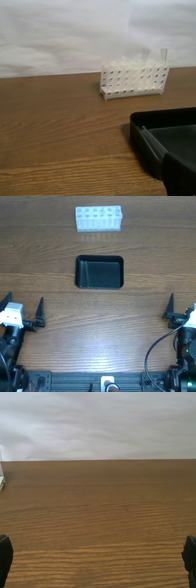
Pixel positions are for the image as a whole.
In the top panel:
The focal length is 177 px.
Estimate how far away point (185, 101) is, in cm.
47.4
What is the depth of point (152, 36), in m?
0.61
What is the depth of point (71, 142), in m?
0.34
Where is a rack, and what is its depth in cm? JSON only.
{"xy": [135, 80], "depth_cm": 46.8}
